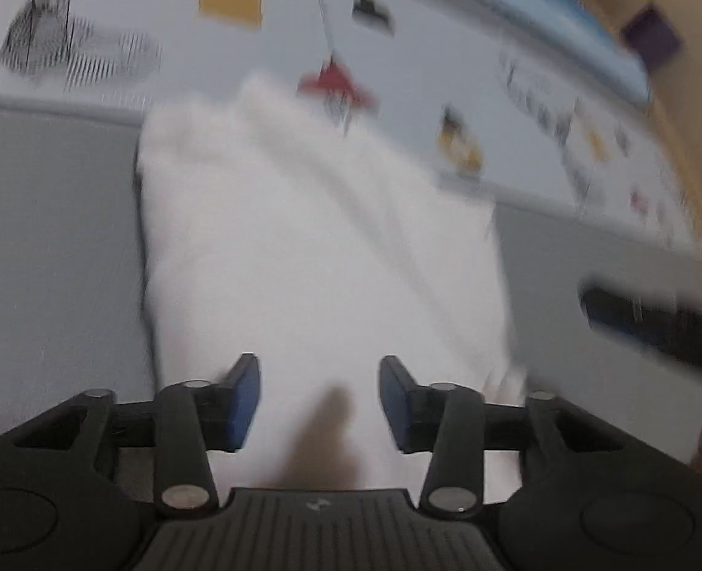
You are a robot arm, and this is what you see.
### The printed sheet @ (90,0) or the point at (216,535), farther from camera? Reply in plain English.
Of the printed sheet @ (90,0) and the point at (216,535), the more distant from the viewpoint is the printed sheet @ (90,0).

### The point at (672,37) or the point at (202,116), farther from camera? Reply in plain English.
Of the point at (672,37) and the point at (202,116), the more distant from the viewpoint is the point at (672,37).

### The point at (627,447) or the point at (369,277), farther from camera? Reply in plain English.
Of the point at (627,447) and the point at (369,277), the more distant from the viewpoint is the point at (369,277).

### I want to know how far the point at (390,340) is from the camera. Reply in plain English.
By my estimate, the point at (390,340) is 28.3 cm from the camera.

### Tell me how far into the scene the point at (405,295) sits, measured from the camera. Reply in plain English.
The camera's distance to the point at (405,295) comes out to 30.3 cm.

